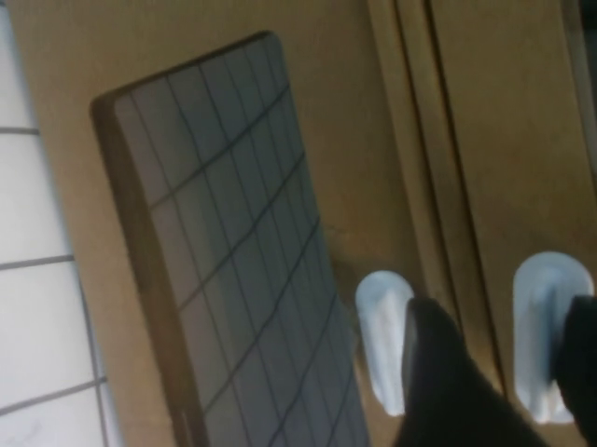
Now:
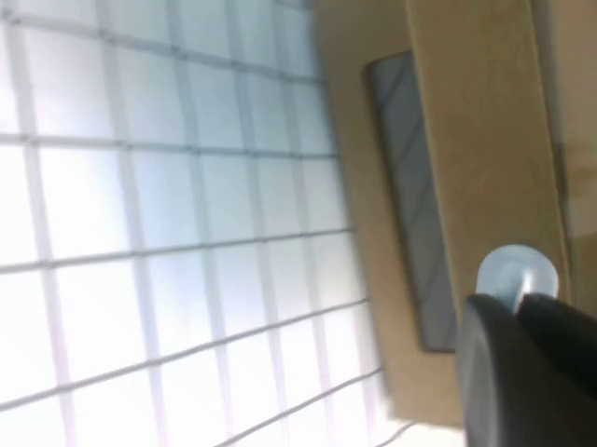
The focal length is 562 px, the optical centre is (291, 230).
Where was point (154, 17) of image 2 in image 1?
out of view
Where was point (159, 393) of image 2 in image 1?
out of view
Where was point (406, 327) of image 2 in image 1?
out of view
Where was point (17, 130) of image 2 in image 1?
out of view
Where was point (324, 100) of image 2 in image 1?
[46, 163]
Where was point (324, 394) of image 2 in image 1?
out of view
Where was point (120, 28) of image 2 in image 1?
out of view
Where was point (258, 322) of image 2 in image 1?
out of view
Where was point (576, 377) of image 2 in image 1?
on the gripper
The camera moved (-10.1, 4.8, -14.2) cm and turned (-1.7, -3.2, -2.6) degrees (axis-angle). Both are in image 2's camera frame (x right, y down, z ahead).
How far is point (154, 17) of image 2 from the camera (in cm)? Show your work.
Same point in image 1: out of view, so can't triangulate
Depth by eye ≈ 26.9 cm
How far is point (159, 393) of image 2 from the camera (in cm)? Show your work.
Same point in image 1: out of view, so can't triangulate
Depth by eye ≈ 24.6 cm
